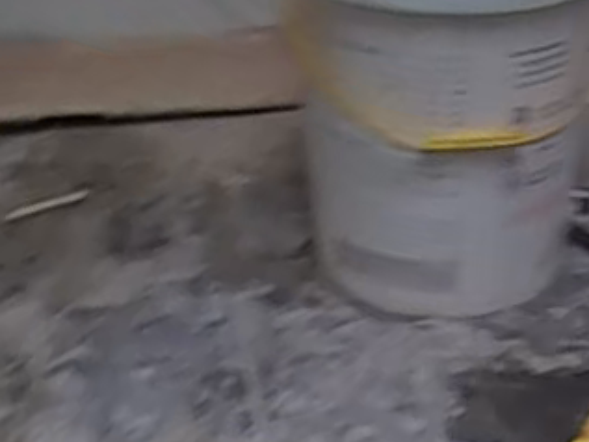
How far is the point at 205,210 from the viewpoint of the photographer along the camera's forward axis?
1.19 meters

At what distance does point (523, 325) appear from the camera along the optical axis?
991mm

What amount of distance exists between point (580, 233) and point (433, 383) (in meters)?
0.26

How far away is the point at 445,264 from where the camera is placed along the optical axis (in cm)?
98.7

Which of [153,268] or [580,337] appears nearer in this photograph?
[580,337]

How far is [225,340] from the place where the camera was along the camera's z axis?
39.32 inches

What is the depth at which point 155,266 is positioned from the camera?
3.600 feet

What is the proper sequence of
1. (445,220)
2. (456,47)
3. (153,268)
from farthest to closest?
(153,268), (445,220), (456,47)

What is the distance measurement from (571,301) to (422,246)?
6.93 inches

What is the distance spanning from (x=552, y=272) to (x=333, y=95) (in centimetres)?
31.5

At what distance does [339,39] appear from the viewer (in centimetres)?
86.3

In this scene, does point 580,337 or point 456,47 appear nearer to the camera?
point 456,47

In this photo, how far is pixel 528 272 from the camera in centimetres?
101.9

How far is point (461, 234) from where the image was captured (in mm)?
963

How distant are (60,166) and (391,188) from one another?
49.7 cm

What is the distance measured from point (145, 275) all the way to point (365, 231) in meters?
0.26

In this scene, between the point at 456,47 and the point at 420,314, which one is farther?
the point at 420,314

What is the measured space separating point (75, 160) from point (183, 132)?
0.15 m

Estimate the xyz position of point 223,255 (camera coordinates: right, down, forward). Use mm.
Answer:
(-74, 37, 1126)

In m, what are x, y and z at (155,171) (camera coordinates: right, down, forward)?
(-0.162, -0.058, 1.249)

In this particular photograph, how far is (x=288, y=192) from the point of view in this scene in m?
1.23

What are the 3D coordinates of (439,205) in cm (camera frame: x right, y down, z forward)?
(13.1, -1.4, 93.6)

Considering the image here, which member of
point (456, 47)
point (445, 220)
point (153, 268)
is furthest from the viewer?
point (153, 268)
